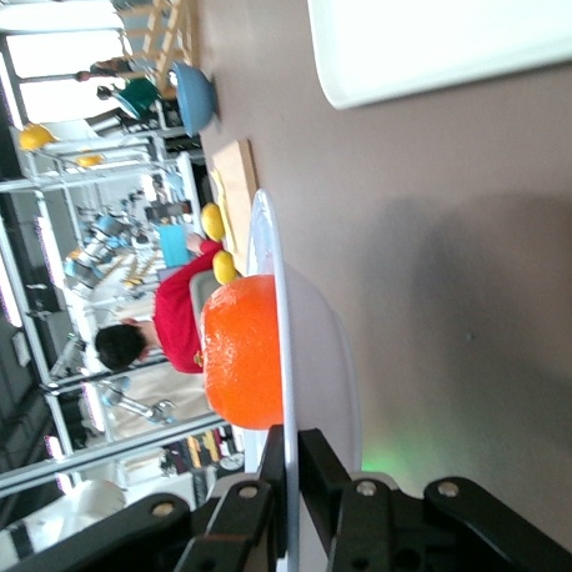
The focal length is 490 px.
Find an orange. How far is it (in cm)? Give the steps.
Pixel: (239, 334)
Endpoints: (235, 280), (245, 427)
Span in pixels = √((245 − 235)² + (427 − 280)²) = 147 px
Physical span ≈ 6.7 cm
Depth = focal length × physical span ÷ span in pixels = 490 × 6.7 ÷ 147 = 22.3 cm
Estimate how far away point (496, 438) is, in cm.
25.8
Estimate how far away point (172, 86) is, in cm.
104.7
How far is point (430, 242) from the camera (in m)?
0.28
